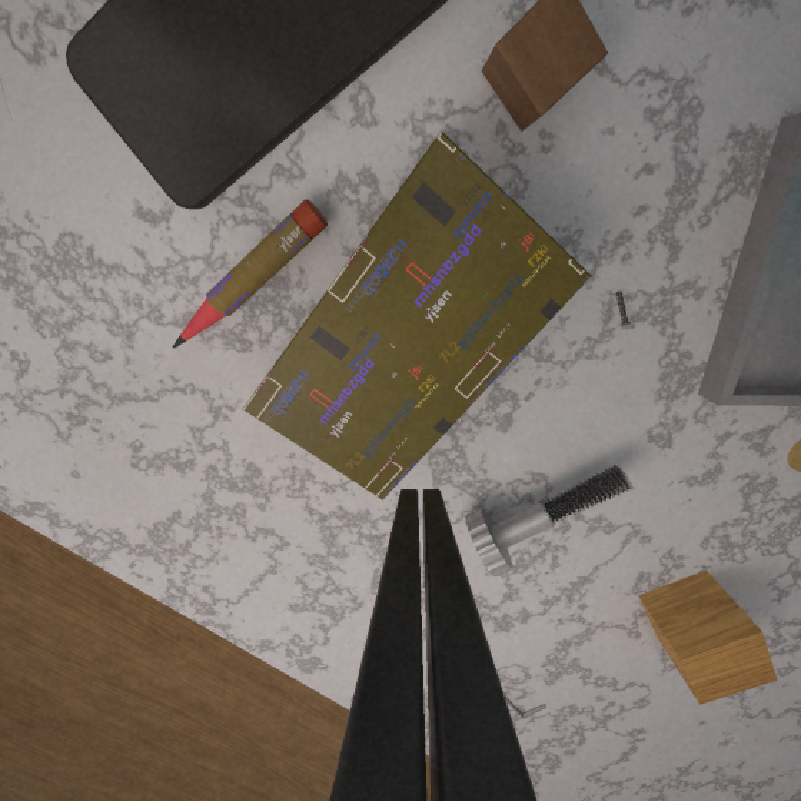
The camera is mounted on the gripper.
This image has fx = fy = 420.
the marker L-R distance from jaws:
left by 0.07 metres
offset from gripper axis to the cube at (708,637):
right by 0.18 metres, down by 0.18 metres
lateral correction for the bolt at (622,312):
right
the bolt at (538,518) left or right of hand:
right
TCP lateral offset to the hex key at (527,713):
right by 0.09 metres
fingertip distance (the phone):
0.19 metres
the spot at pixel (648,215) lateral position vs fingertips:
right by 0.11 metres
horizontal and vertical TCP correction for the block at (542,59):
right by 0.04 metres, up by 0.11 metres
